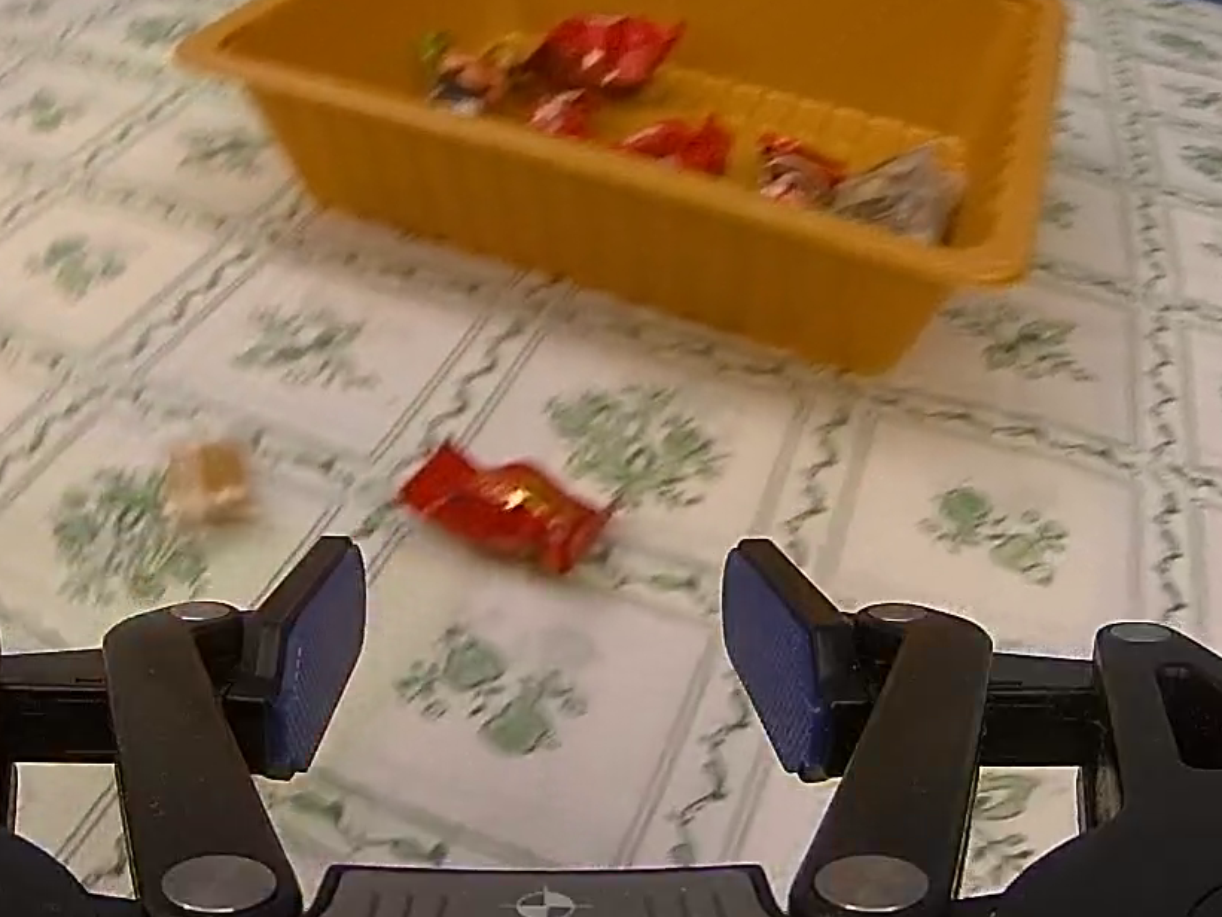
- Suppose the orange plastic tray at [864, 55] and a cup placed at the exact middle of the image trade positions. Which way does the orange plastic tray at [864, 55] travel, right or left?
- left
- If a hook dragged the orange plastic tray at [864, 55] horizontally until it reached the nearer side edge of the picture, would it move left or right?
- right
